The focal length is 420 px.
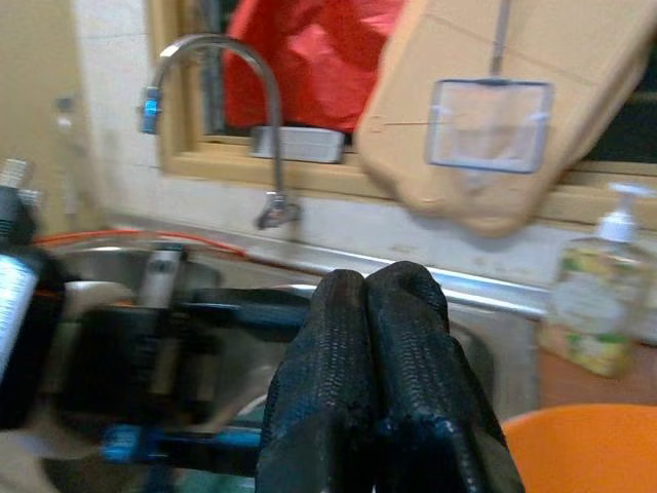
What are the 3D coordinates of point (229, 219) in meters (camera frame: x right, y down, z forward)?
(-0.174, -0.041, 0.730)

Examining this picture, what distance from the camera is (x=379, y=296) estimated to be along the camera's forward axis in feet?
0.273

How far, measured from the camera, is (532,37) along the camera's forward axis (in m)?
0.467

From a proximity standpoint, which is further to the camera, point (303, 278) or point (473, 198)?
point (303, 278)

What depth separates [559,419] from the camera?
240 mm

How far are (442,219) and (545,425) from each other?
1.143ft

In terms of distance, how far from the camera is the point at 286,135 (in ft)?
2.202

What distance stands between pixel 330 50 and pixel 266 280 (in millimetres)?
352

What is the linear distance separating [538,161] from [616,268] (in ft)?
0.466

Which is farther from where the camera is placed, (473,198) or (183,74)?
(183,74)

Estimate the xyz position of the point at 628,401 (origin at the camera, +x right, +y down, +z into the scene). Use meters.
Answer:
(0.263, 0.138, 0.358)

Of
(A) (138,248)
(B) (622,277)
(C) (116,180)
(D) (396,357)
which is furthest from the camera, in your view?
(C) (116,180)

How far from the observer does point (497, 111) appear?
1.526 feet

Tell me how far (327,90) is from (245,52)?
13.8cm

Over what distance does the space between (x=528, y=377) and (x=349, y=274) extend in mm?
357

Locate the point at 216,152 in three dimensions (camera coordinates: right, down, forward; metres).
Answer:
(-0.205, -0.165, 0.757)

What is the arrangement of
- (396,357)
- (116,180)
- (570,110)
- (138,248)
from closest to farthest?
(396,357), (570,110), (138,248), (116,180)

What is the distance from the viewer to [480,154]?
0.477 m

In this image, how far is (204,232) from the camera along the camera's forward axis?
738 mm

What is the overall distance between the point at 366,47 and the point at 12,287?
1.847 feet

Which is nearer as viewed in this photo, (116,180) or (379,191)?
(379,191)

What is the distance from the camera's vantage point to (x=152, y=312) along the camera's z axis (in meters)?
0.142

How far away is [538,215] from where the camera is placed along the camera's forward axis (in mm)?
506
